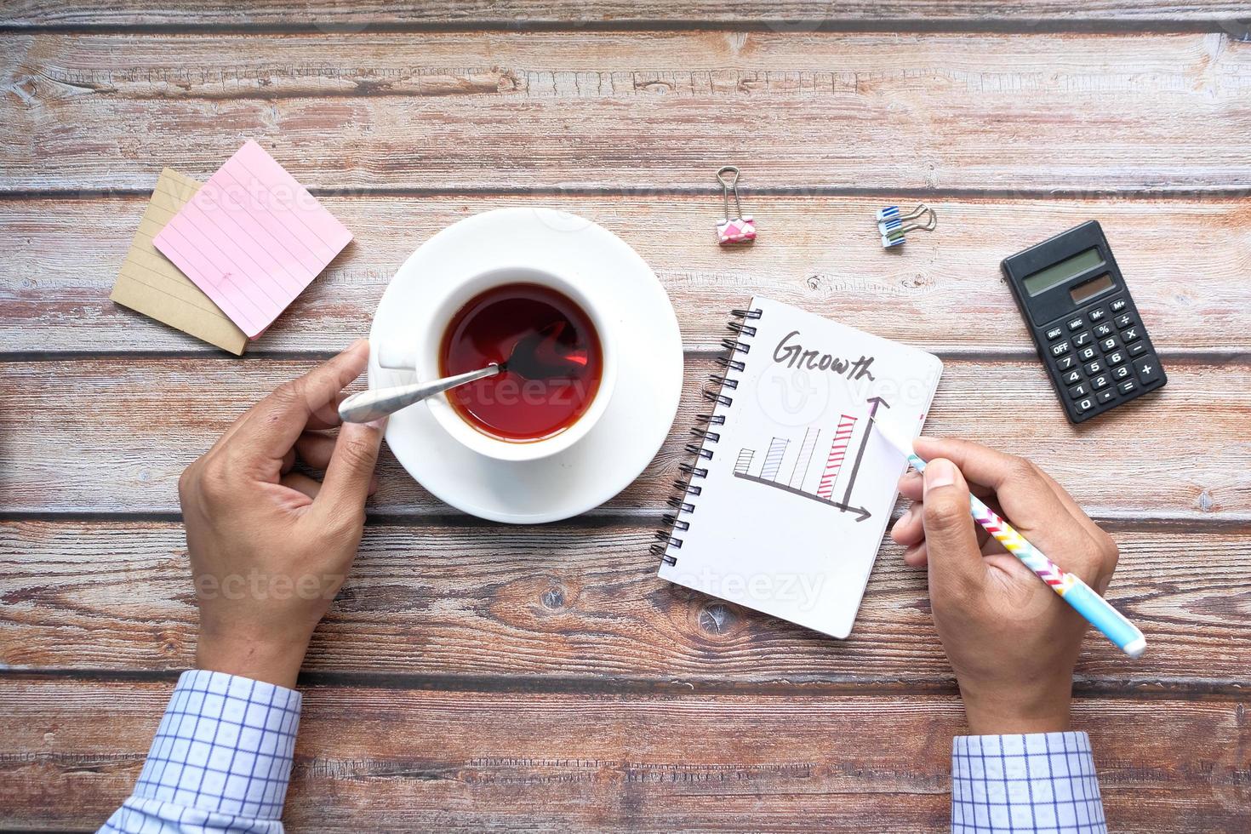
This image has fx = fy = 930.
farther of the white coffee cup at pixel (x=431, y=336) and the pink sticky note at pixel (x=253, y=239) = The pink sticky note
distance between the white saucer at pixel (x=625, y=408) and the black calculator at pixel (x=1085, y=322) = 235 mm
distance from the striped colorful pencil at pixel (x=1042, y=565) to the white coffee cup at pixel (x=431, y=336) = 280 mm
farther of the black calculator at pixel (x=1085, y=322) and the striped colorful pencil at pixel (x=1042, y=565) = The black calculator
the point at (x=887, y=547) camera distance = 469 mm
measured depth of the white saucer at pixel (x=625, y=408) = 425 mm
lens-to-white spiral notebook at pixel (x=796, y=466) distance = 463 mm
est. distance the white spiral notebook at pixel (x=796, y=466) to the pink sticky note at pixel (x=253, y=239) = 295 mm
